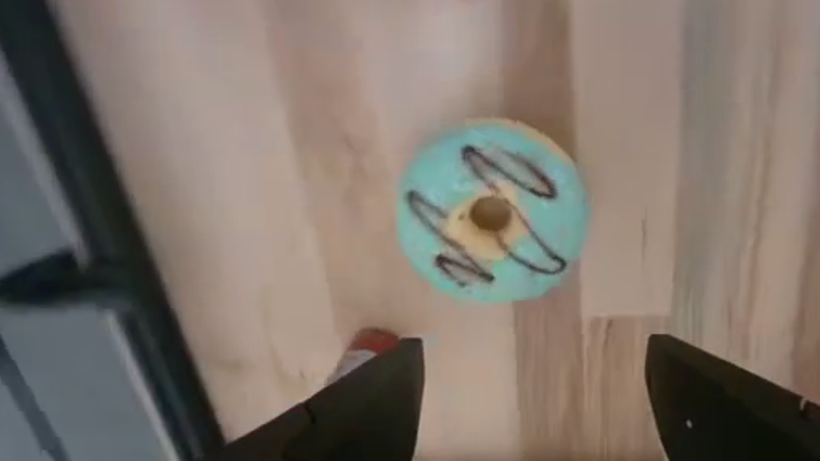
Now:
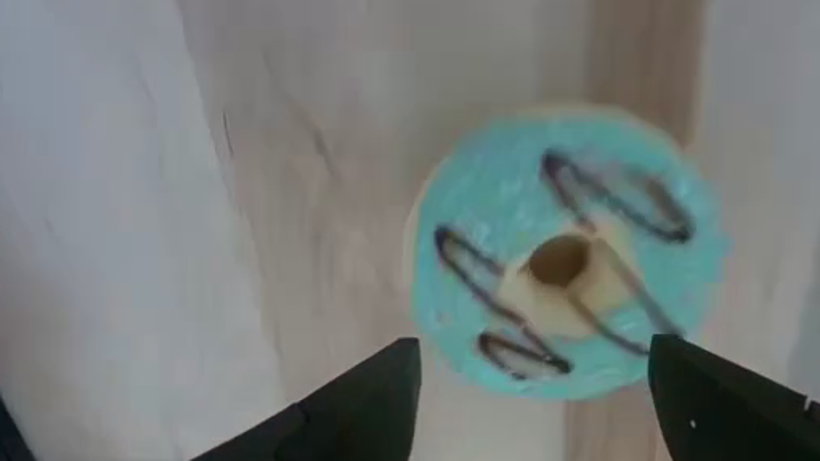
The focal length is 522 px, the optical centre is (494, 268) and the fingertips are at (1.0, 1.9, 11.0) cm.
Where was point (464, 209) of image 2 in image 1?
[422, 180]
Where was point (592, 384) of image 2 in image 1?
[508, 289]
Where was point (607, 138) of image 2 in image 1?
[500, 137]
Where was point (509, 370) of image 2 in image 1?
[455, 279]
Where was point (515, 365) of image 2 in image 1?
[459, 276]
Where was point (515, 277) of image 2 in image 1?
[457, 220]
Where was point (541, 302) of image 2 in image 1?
[474, 237]
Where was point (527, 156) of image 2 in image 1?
[454, 149]
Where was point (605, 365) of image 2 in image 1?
[515, 276]
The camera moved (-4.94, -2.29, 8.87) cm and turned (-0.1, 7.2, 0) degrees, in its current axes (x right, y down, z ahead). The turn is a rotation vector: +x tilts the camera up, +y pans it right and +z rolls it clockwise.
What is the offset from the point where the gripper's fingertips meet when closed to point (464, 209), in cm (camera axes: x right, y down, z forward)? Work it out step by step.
Same point in image 1: (422, 180)
Lens distortion: small
With the camera's turn undone = (422, 180) rotated by (0.1, -7.2, 0) degrees = (354, 177)
Parallax in x = 354 − 464 = -110 px
Pixels from centre = 354 − 494 = -140 px
Depth = (focal length × move right − pixels from centre × move ahead) / parallax = (522 × (-4.94) − (-140) × 8.87) / (-110) = (-2578.68 − (-1241.8)) / (-110) = -1336.88 / (-110) = 12.2 cm
Right of the camera = (x − centre x) × depth / focal length = (464 − 494) × 12.2 / 522 = -0.7 cm
Down from the camera = (y − centre y) × depth / focal length = (209 − 268) × 12.2 / 522 = -1.4 cm
From the fingertips = (right, down, depth) − fingertips = (-0.7, -1.4, 12.2) − (1.0, 1.9, 11.0) = (-1.7, -3.3, 1.2) cm
Between the fingers? no
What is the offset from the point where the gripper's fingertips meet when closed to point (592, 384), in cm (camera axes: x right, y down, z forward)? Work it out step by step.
Same point in image 1: (508, 289)
Lens distortion: small
With the camera's turn undone = (508, 289) rotated by (0.1, -7.2, 0) degrees = (442, 288)
Parallax in x = 442 − 592 = -150 px
Pixels from centre = 442 − 494 = -52 px
Depth = (focal length × move right − pixels from centre × move ahead) / parallax = (522 × (-4.94) − (-52) × 8.87) / (-150) = (-2578.68 − (-461.24)) / (-150) = -2117.44 / (-150) = 14.1 cm
Right of the camera = (x − centre x) × depth / focal length = (592 − 494) × 14.1 / 522 = 2.6 cm
Down from the camera = (y − centre y) × depth / focal length = (384 − 268) × 14.1 / 522 = 3.1 cm
From the fingertips = (right, down, depth) − fingertips = (2.6, 3.1, 14.1) − (1.0, 1.9, 11.0) = (1.6, 1.2, 3.1) cm
Between the fingers? no
